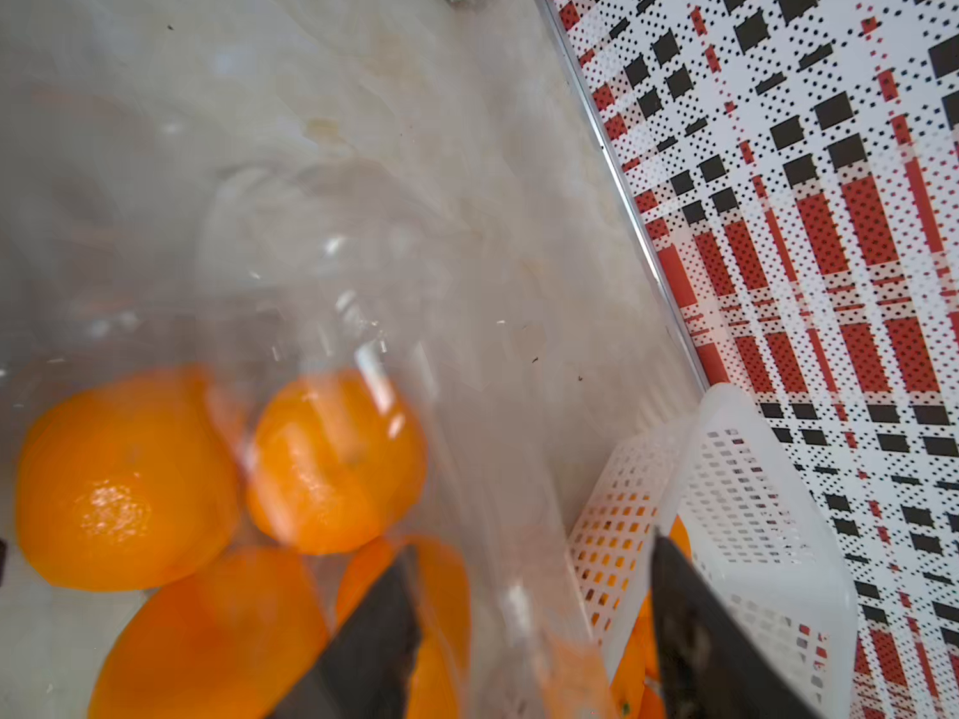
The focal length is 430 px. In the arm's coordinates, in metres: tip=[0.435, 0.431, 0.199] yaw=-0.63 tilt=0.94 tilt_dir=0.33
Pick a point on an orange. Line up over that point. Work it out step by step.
Orange: pixel (128, 512)
Spot straight below the gripper: (358, 512)
Error right in the image ≈ -0.075 m
Error up in the image ≈ 0.006 m
Image right, in the arm's axes = (cos(yaw), sin(yaw)) = (cos(-0.63), sin(-0.63)) = (0.808, -0.589)
Image up, in the arm's axes = (-sin(yaw), cos(yaw)) = (0.589, 0.808)
Move = error right × image right + error up × image up = -0.075 × (0.808, -0.589) + 0.006 × (0.589, 0.808) = (-0.057, 0.049) m
Target = tip + move = (0.435, 0.431) + (-0.057, 0.049) = (0.378, 0.480) m
Length of the move = √((-0.057)² + 0.049²) = 0.075 m
Lined up before moving (within 0.02 m)? 0.075 ≥ 0.02, so no
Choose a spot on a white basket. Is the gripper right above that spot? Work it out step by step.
White basket: pixel (767, 557)
Spot straight below the gripper: (358, 512)
Error right in the image ≈ 0.360 m
Error up in the image ≈ -0.057 m
Image right, in the arm's axes = (cos(yaw), sin(yaw)) = (cos(-0.63), sin(-0.63)) = (0.808, -0.589)
Image up, in the arm's axes = (-sin(yaw), cos(yaw)) = (0.589, 0.808)
Move = error right × image right + error up × image up = 0.360 × (0.808, -0.589) + (-0.057) × (0.589, 0.808) = (0.257, -0.258) m
Target = tip + move = (0.435, 0.431) + (0.257, -0.258) = (0.692, 0.173) m
Length of the move = √(0.257² + (-0.258)²) = 0.364 m
Lined up (within 0.02 m)? 0.364 ≥ 0.02, so no
